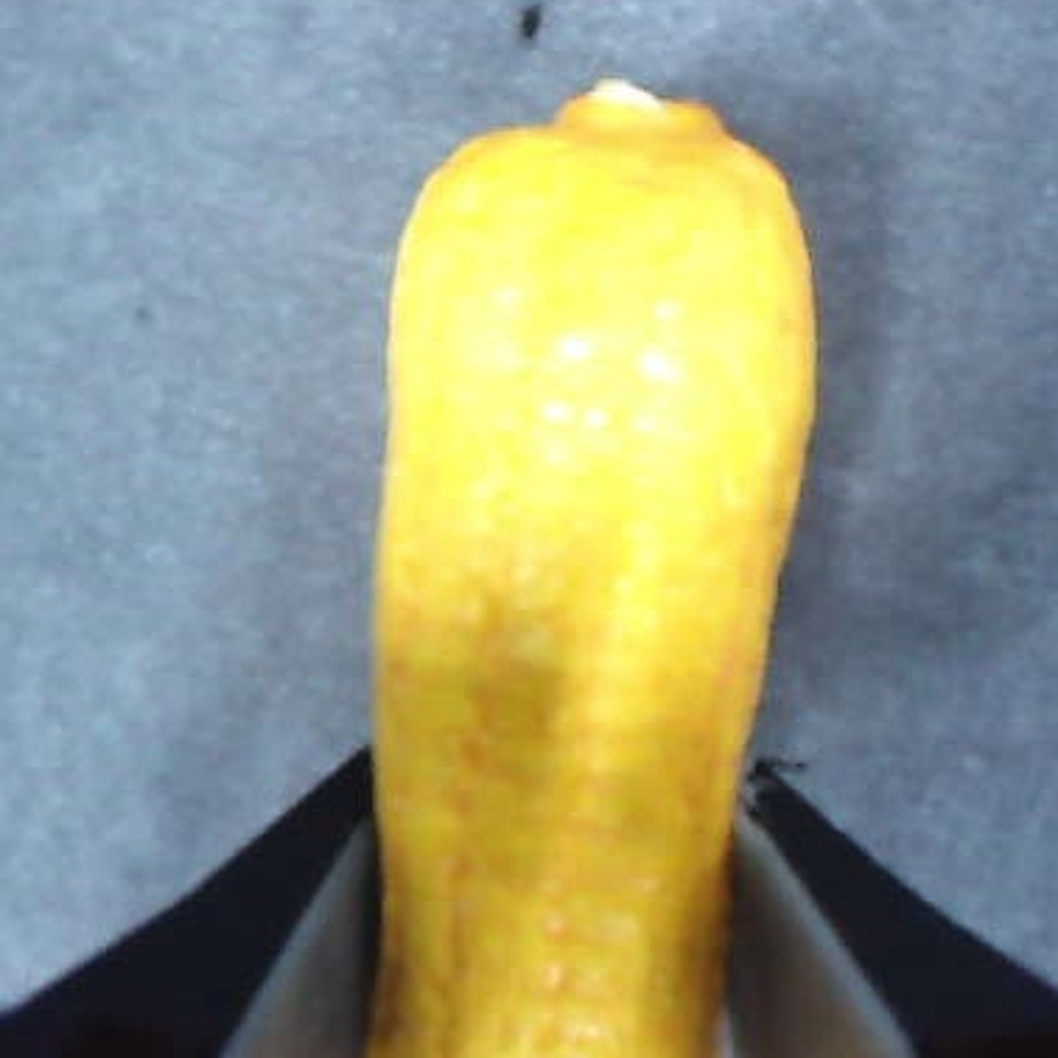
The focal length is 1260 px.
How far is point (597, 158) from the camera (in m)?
0.111
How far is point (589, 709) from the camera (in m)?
0.106
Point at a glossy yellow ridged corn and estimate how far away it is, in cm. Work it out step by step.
Pixel: (603, 275)
Edge pixels: (375, 641), (763, 664)
Span in the image = sqrt((763 - 375)^2 + (664 - 641)^2) = 389 px
Physical span ≈ 3.5 cm
Depth = focal length * physical span / span in the image = 1260 * 3.5 / 389 = 11.3 cm
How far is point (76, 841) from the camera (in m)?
0.148
